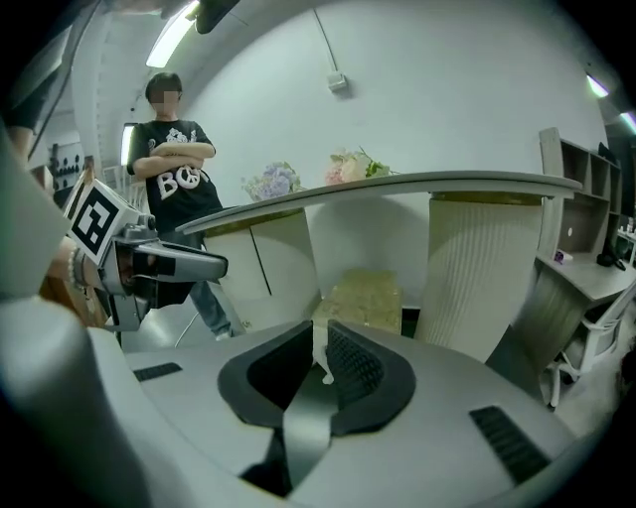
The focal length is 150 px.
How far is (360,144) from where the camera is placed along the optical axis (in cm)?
59.7

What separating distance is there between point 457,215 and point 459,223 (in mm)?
16

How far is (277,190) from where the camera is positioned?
29.0 cm

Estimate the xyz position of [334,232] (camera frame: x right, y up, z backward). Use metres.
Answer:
(0.081, 0.101, -0.846)

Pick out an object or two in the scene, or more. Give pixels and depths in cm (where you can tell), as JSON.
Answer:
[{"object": "stool", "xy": [370, 295], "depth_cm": 48.6}, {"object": "person", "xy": [179, 179]}]

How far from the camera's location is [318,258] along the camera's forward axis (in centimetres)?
95.7

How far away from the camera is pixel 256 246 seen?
41.6 centimetres

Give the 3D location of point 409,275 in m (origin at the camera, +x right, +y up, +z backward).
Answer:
(0.487, -0.136, -0.740)

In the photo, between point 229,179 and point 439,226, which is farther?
point 229,179

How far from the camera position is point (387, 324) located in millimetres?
345

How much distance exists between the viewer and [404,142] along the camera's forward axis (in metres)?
0.518

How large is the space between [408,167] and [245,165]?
38.77 inches

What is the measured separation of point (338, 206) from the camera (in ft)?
2.572

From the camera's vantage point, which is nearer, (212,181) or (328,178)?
(328,178)

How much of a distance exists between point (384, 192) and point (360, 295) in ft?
1.270

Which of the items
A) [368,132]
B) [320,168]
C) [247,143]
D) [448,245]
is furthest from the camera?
[247,143]

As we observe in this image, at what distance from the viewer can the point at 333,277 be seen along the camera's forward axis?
96.1 cm

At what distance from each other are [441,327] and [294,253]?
0.491m
